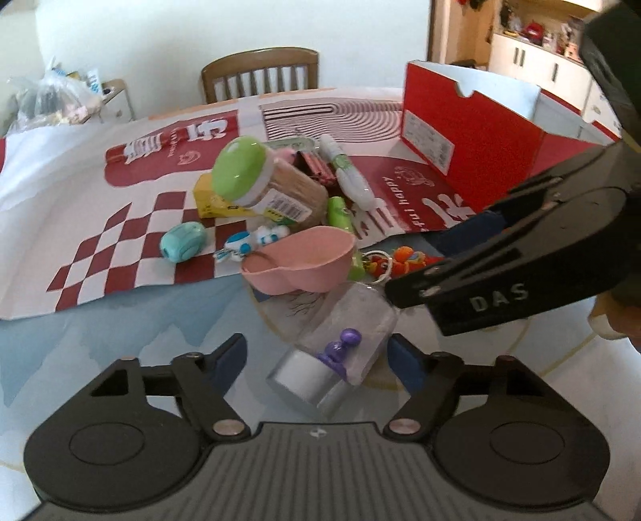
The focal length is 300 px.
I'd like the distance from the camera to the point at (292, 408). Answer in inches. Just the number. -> 6
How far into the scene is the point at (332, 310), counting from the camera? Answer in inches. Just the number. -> 6
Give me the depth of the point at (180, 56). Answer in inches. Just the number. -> 33
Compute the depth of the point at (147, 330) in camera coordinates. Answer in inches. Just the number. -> 7
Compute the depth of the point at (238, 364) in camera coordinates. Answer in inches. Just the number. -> 5
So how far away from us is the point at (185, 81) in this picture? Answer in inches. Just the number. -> 36
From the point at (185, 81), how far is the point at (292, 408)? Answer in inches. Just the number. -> 47
